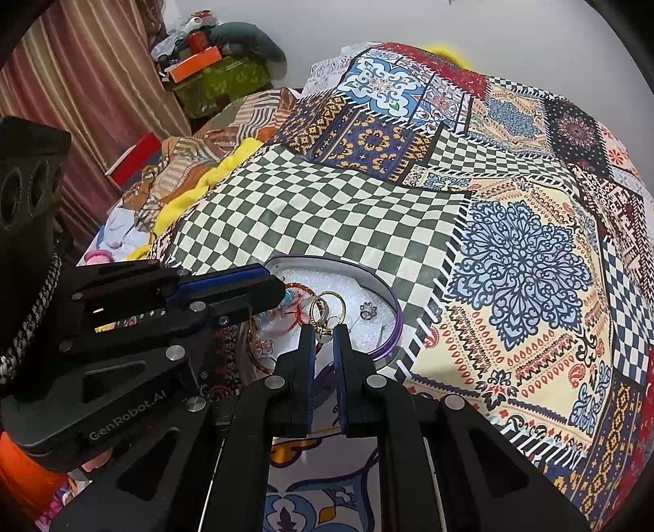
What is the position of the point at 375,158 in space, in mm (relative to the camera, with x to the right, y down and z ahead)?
(68, -135, 279)

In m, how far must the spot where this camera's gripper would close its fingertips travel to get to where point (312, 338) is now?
0.023

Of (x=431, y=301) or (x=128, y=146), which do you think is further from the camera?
(x=128, y=146)

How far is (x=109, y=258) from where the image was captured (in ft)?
1.663

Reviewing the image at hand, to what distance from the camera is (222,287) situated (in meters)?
0.115

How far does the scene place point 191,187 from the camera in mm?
586

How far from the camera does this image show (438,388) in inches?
4.81

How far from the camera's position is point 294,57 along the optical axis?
3.497 ft

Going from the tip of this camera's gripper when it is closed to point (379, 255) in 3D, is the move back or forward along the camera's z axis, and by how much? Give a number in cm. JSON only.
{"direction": "forward", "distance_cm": 5.2}

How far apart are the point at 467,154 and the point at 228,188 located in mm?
302

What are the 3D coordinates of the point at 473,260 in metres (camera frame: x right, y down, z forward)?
(0.111, -0.007, 0.156)

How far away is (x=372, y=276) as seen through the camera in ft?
0.480

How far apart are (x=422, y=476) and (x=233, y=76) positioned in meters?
1.570

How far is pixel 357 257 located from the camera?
0.615 ft

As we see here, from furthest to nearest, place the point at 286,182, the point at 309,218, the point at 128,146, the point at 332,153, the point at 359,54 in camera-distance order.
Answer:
the point at 128,146 > the point at 359,54 > the point at 332,153 > the point at 286,182 > the point at 309,218

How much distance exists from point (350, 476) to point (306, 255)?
0.448ft

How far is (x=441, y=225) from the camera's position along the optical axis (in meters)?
0.177

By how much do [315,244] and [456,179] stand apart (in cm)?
17.6

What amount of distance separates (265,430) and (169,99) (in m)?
1.792

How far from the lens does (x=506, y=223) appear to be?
164 millimetres

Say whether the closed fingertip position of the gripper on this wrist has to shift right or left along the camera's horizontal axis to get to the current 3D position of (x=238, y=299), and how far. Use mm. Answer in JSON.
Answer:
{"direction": "left", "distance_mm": 39}

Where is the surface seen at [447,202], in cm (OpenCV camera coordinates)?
(11.6, -6.1, 20.1)

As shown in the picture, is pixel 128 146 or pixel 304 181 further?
pixel 128 146

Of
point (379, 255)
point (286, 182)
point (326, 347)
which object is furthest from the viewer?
point (286, 182)

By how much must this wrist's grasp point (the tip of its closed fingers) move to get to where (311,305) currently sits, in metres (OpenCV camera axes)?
(-0.006, -0.014, 0.029)

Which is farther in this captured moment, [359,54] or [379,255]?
[359,54]
